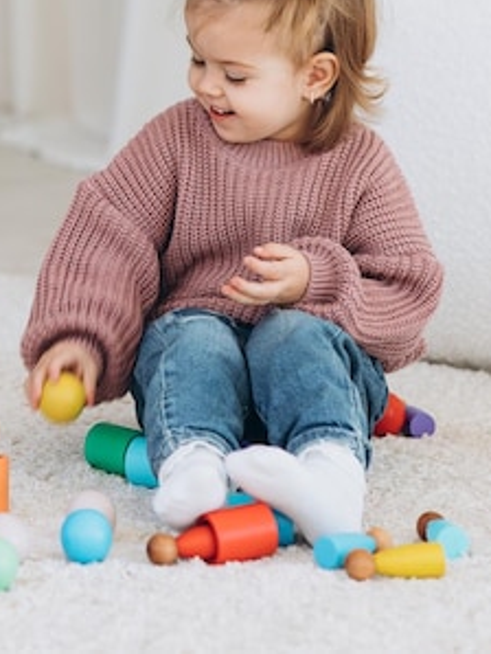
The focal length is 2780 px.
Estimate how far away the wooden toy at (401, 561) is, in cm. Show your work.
Edges: (343, 565), (446, 563)
Real size ≈ 8.8 cm
Size in the image = √((446 − 343)² + (565 − 563)²) = 103 px
Distance = focal length × real size ÷ size in the image = 2780 × 8.8 ÷ 103 = 237.5 cm
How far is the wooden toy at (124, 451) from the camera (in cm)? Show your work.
Edges: (83, 447), (155, 478)
Real size ≈ 7.7 cm
Size in the image = √((155 − 83)² + (478 − 447)²) = 78 px
Distance = focal length × real size ÷ size in the image = 2780 × 7.7 ÷ 78 = 274.4 cm
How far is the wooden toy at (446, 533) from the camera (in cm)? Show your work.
Edges: (418, 517), (469, 553)
Real size ≈ 5.5 cm
Size in the image = √((469 − 418)² + (553 − 517)²) = 62 px
Distance = focal length × real size ÷ size in the image = 2780 × 5.5 ÷ 62 = 246.6 cm
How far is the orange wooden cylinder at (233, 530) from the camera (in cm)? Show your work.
Edges: (176, 542), (278, 527)
Real size ≈ 8.9 cm
Size in the image = √((278 − 176)² + (542 − 527)²) = 103 px
Distance = focal length × real size ÷ size in the image = 2780 × 8.9 ÷ 103 = 240.2 cm
